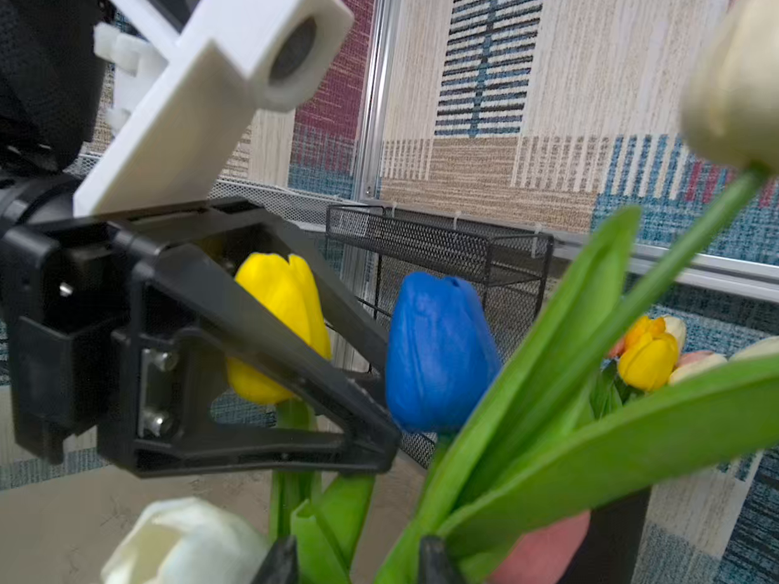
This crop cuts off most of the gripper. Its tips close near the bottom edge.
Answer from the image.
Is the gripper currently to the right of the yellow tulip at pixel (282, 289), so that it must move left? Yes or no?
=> Yes
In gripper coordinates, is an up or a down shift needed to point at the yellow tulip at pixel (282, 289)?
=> Up.
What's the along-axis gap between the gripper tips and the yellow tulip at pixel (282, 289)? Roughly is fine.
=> 5 cm forward.
